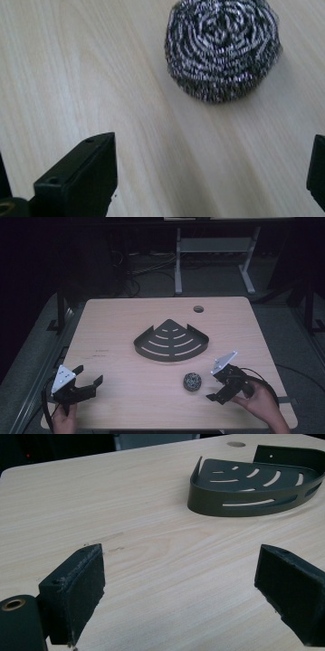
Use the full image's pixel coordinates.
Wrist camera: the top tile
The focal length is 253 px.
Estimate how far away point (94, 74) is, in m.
0.157
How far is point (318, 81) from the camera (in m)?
0.149
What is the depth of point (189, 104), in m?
0.151
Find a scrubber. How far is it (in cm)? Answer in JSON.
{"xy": [223, 43], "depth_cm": 11.5}
